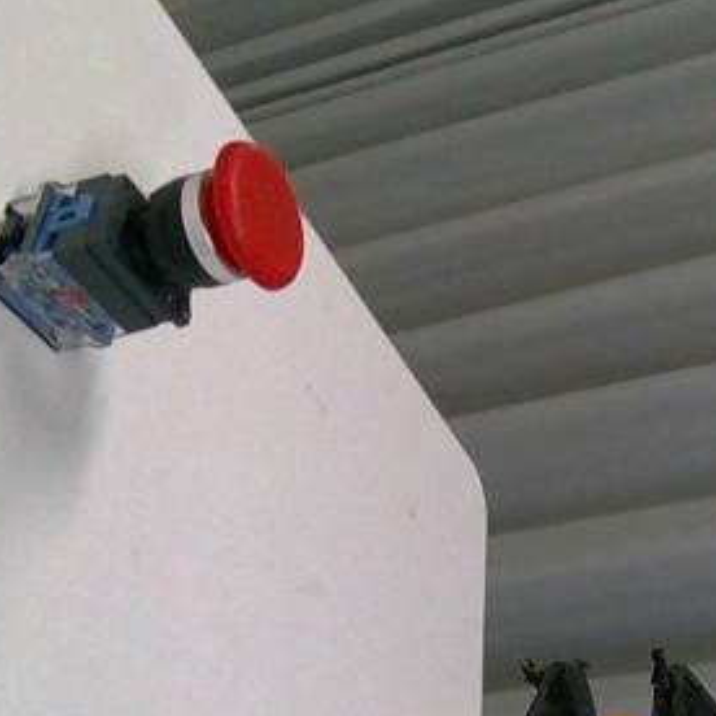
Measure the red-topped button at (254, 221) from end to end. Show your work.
Actual span: about 3.7 cm
Endpoints: (223, 149), (282, 287)
Span in pixels = sqrt((282 - 223)^2 + (287 - 149)^2) = 150 px
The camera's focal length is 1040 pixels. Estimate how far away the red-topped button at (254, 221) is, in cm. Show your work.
Distance from the camera = focal length * actual span / span in pixels = 1040 * 3.7 / 150 = 25.7 cm
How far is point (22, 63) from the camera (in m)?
0.293
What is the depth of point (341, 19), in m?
1.403
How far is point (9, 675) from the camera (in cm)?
25.8
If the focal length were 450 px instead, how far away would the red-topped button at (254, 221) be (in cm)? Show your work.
Distance from the camera = focal length * actual span / span in pixels = 450 * 3.7 / 150 = 11.1 cm
